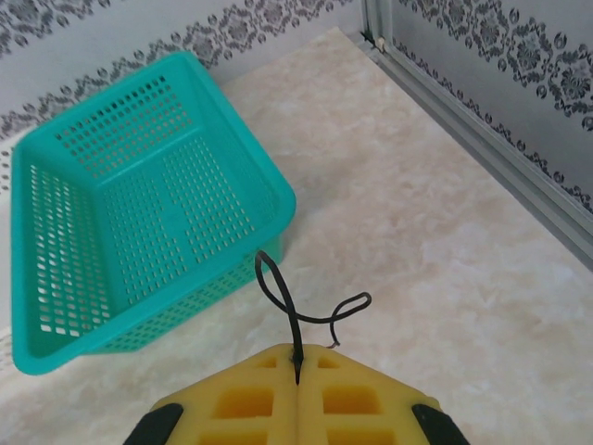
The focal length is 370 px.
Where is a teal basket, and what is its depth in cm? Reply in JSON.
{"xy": [140, 213], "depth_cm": 48.5}
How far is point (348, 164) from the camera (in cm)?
44.6
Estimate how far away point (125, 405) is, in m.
0.353
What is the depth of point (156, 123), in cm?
52.1
